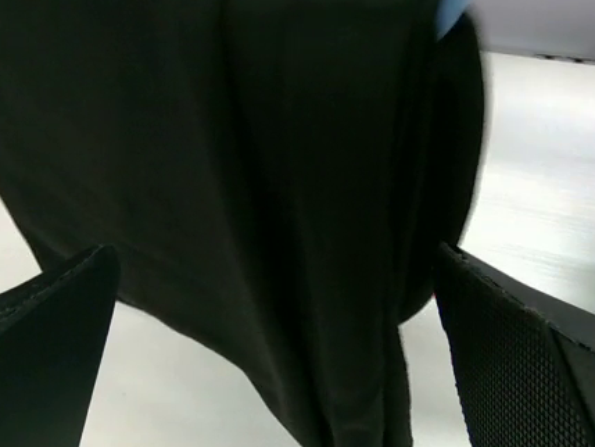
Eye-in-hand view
Judging by eye, the spot at <11, 281> is 54.3 centimetres from the camera.
In this photo, of the spot at <49, 415> and the spot at <402, 331>, the one closer to the camera is the spot at <49, 415>.
Seen from the camera, the spot at <542, 318> lies at a depth of 9.4 centimetres.
